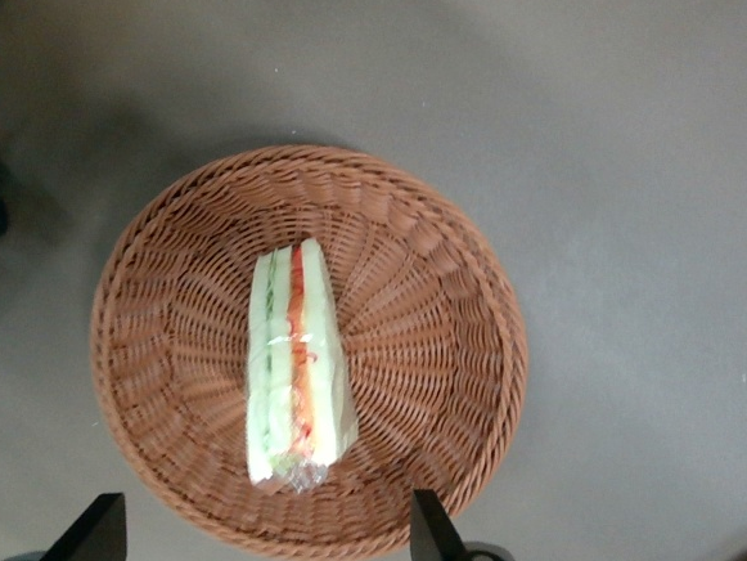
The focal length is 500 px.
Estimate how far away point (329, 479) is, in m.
0.390
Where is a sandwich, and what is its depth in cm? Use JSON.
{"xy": [296, 368], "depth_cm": 28.0}
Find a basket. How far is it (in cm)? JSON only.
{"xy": [439, 332], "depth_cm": 35.5}
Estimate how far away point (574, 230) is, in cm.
34.5
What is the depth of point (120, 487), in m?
0.427
